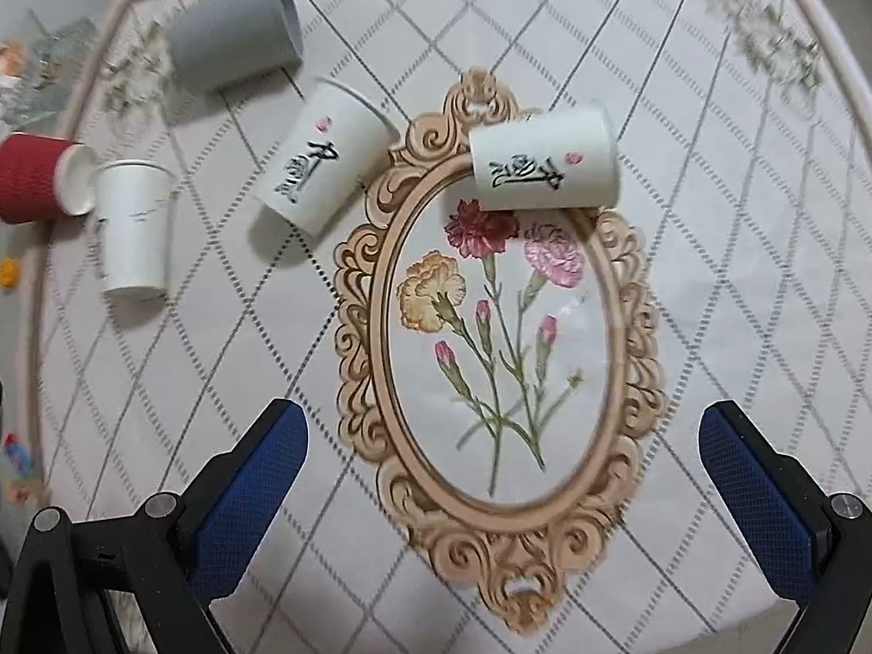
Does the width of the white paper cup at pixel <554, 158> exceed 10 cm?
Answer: No.
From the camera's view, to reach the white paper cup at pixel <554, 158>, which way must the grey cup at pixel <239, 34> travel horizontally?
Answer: right
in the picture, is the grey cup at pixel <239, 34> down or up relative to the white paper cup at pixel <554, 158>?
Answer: up
